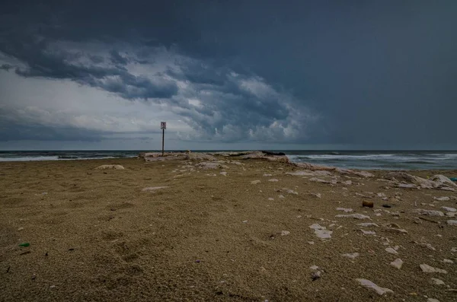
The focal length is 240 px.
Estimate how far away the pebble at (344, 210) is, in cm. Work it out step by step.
Edge pixels: (335, 209), (353, 210)
True span ≈ 33.0 cm
Span in the image = √((353 − 335)² + (210 − 209)²) = 18 px
Depth = focal length × true span ÷ span in the image = 240 × 33.0 ÷ 18 = 440.0 cm
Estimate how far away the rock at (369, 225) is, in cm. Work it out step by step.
Edge pixels: (356, 224), (377, 224)
True span ≈ 31.9 cm
Span in the image = 377 − 356 = 21 px
Depth = focal length × true span ÷ span in the image = 240 × 31.9 ÷ 21 = 364.6 cm
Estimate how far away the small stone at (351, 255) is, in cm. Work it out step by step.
Edge pixels: (341, 255), (359, 254)
True span ≈ 19.5 cm
Span in the image = √((359 − 341)² + (255 − 254)²) = 18 px
Depth = focal length × true span ÷ span in the image = 240 × 19.5 ÷ 18 = 260.0 cm
